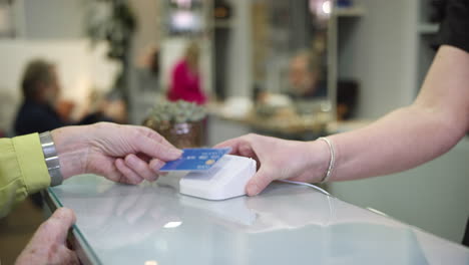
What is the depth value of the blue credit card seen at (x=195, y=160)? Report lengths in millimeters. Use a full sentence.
From where the picture was taken, the blue credit card seen at (x=195, y=160) is about 920 millimetres away.
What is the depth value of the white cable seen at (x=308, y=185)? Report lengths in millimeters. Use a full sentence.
From where the picture was taken, the white cable seen at (x=308, y=185) is about 933 millimetres away.
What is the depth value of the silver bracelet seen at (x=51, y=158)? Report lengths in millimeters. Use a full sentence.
From where the picture was taken, the silver bracelet seen at (x=51, y=158) is about 946 millimetres away.
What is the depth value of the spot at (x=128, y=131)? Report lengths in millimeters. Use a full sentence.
From where the picture was taken, the spot at (x=128, y=131) is about 964 millimetres away.
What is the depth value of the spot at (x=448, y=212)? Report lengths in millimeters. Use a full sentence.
From where the picture was taken, the spot at (x=448, y=212) is about 1123 millimetres away.
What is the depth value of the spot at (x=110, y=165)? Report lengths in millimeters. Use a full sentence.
From where the picture was taken, the spot at (x=110, y=165) is about 974 millimetres away.
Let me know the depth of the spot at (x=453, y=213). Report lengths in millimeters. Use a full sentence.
From the lens, the spot at (x=453, y=213) is about 1115 millimetres away.
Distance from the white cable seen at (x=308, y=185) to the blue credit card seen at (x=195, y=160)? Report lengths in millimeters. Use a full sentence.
The blue credit card seen at (x=195, y=160) and the white cable seen at (x=308, y=185) sit about 130 millimetres from each other.
